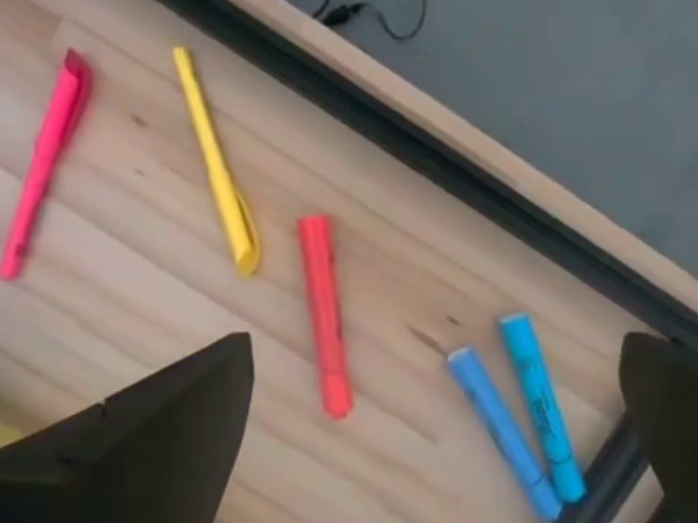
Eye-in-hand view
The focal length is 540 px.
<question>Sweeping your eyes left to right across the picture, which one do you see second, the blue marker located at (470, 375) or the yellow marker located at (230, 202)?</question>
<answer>The blue marker.</answer>
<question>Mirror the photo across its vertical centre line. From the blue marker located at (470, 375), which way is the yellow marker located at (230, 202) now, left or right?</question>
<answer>Right.</answer>
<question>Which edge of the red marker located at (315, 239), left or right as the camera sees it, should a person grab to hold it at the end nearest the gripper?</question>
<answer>Right.</answer>
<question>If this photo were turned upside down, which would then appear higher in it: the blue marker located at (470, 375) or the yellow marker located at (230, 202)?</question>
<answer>The blue marker.</answer>
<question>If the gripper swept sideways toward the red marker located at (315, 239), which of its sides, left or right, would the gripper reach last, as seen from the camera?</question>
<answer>Left.</answer>
